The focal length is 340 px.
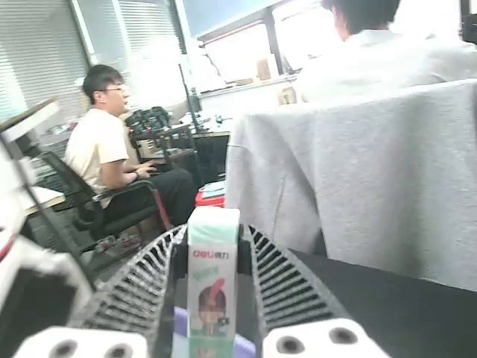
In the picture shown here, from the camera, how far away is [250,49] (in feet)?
8.02

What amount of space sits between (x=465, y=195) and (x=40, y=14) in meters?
2.76

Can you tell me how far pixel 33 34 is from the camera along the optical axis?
2335 millimetres

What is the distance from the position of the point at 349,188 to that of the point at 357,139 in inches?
3.17

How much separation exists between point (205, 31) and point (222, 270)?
286.9 centimetres

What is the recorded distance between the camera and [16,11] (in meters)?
2.26

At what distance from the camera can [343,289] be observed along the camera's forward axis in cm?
44.4

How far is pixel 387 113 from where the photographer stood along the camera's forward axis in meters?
0.50

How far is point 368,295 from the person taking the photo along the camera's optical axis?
42.2cm

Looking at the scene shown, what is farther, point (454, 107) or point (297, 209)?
point (297, 209)

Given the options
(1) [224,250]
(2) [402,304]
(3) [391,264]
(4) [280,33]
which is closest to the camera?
(1) [224,250]

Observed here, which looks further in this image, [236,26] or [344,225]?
[236,26]

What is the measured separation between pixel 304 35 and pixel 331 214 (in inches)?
75.38

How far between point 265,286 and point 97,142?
5.211 ft

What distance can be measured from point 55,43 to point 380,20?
2.41m

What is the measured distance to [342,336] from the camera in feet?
0.26

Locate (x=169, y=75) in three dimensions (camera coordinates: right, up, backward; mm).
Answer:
(-571, 877, -3001)

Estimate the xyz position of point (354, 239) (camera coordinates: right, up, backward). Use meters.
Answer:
(0.200, -0.107, -0.560)

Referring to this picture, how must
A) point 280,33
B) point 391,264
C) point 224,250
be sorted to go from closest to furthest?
1. point 224,250
2. point 391,264
3. point 280,33

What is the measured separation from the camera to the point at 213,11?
262.0 cm

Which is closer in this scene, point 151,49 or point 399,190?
point 399,190

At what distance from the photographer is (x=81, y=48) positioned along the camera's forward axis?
253.1cm

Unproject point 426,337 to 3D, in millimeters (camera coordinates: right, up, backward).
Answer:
(198, -166, -348)
